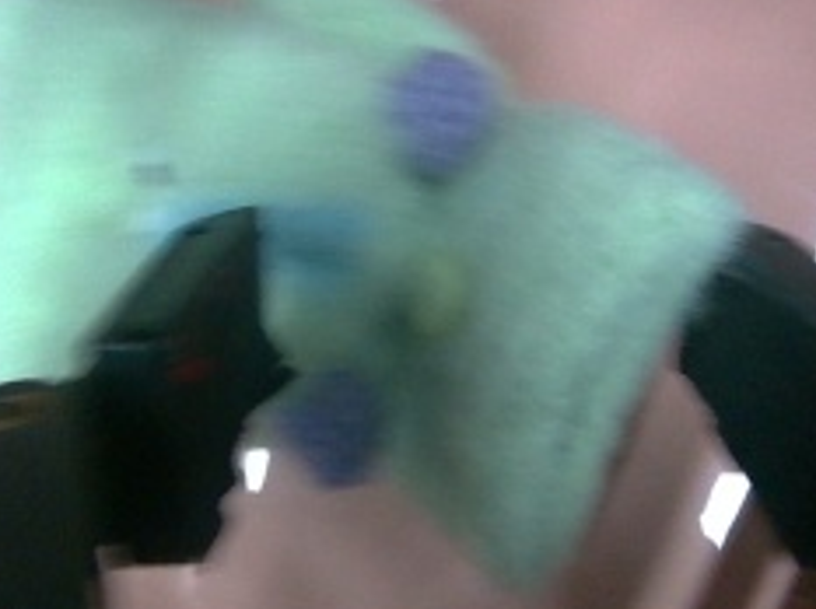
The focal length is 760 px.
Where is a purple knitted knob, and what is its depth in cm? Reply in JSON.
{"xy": [446, 110], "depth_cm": 10.1}
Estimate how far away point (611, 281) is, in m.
0.084
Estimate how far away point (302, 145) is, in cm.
10.5
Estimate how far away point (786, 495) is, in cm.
7.6
